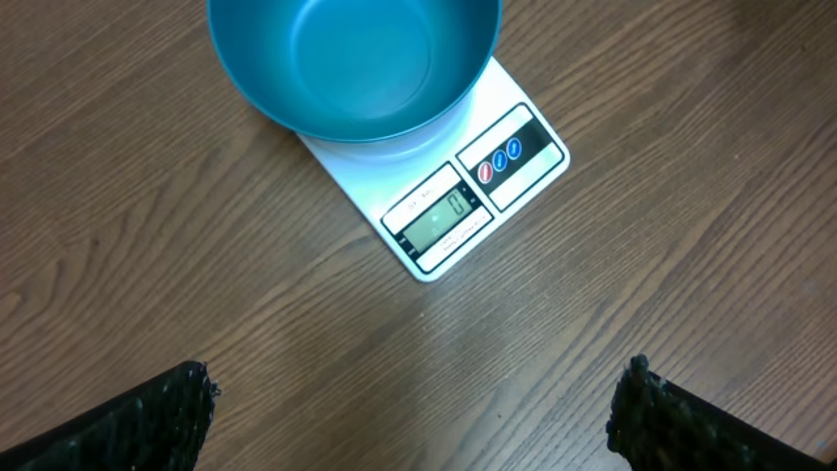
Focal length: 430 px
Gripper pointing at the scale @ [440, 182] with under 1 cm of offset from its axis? No.
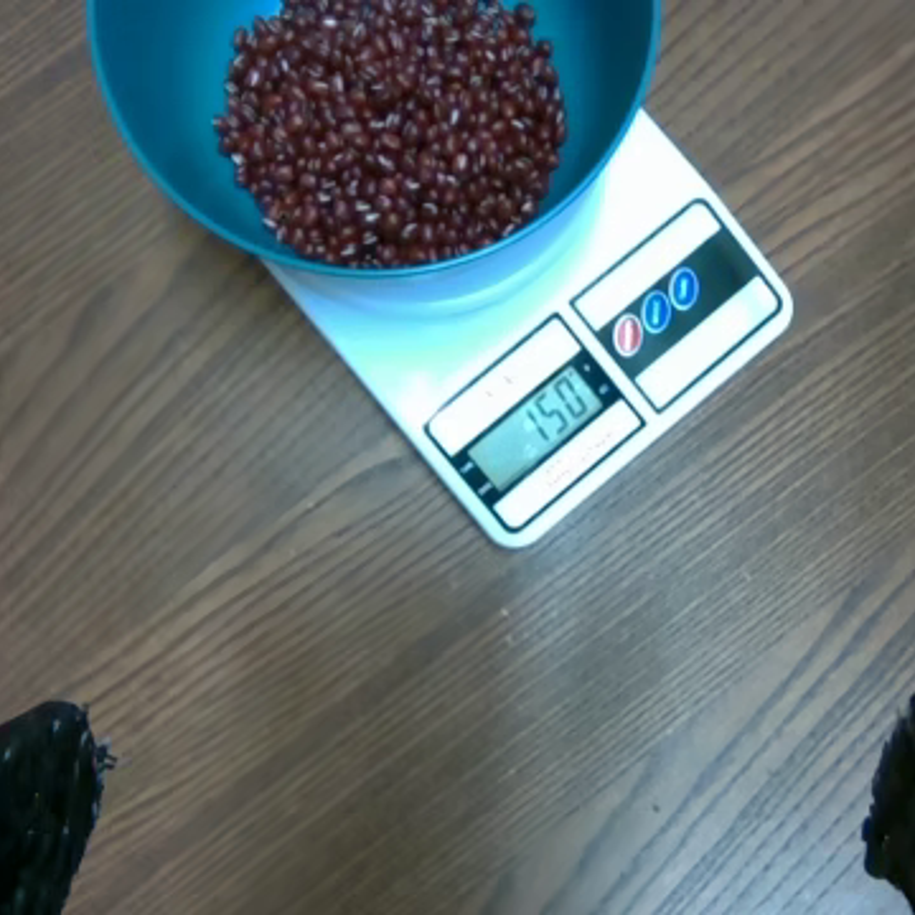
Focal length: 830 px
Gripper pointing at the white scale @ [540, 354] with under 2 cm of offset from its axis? No.
